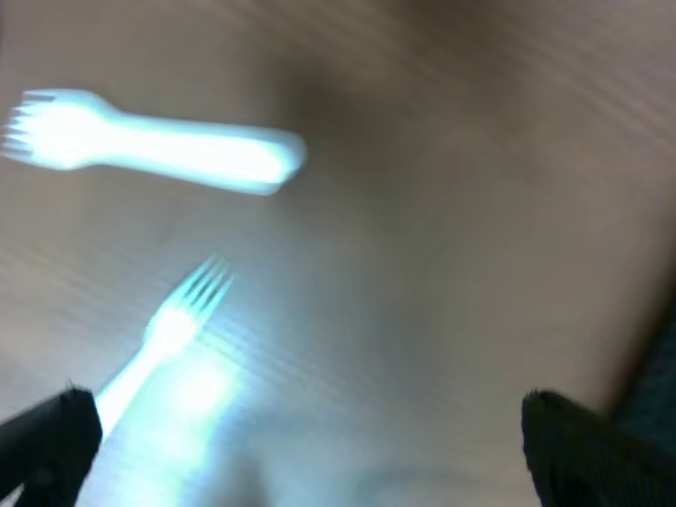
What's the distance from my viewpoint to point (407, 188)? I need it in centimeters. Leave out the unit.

26.9

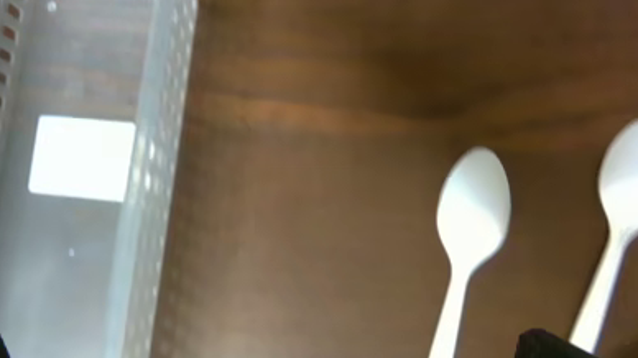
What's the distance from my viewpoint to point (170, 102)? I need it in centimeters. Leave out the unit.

26.0

